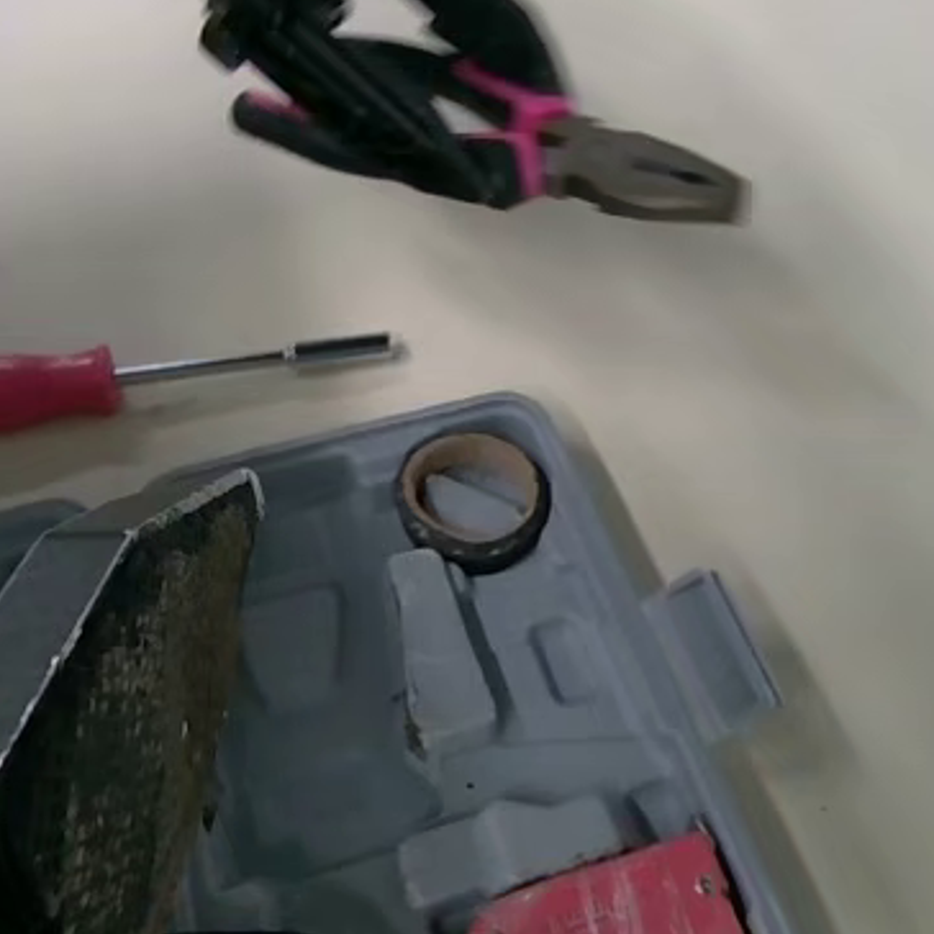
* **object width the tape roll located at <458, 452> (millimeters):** 43
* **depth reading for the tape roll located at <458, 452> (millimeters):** 290
